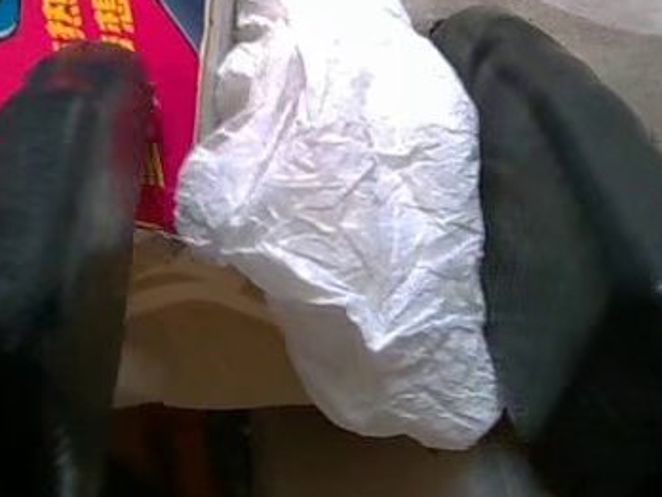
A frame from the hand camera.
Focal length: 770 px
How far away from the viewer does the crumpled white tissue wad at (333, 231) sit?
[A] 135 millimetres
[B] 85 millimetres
B
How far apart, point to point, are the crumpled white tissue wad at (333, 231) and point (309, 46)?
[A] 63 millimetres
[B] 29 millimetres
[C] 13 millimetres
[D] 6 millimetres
B
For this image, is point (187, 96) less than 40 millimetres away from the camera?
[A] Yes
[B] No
B
